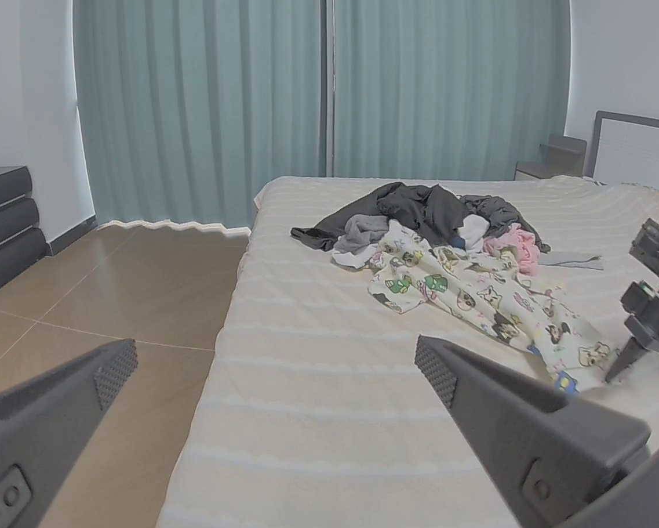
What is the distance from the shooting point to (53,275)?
117.4 centimetres

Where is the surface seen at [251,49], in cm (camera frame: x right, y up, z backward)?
(-39.2, 114.5, -130.7)

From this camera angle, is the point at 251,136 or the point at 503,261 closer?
the point at 503,261

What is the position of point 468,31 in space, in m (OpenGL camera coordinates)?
(0.886, 1.292, -1.371)

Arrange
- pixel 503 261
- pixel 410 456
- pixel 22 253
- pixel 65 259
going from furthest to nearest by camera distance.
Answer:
1. pixel 65 259
2. pixel 22 253
3. pixel 503 261
4. pixel 410 456

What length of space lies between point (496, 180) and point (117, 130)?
2.50 m

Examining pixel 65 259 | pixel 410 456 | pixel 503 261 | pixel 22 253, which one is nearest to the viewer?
pixel 410 456

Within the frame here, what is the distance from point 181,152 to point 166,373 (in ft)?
4.28

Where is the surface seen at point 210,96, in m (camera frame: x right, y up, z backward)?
(-0.664, 0.935, -1.426)

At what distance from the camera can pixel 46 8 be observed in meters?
0.78

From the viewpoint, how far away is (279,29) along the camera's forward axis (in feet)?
4.16

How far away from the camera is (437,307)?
0.59m

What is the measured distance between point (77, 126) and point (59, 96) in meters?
0.25

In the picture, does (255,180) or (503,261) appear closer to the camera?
(503,261)

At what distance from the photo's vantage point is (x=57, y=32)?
926 millimetres

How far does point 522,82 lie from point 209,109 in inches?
78.89

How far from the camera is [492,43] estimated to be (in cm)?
142.0

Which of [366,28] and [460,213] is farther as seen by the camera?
[366,28]

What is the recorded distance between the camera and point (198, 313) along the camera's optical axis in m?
1.15

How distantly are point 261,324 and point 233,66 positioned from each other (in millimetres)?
1488

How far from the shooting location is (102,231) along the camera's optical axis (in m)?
1.67

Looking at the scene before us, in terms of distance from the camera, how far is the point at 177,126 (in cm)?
149.1

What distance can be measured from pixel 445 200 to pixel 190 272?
1.19 metres
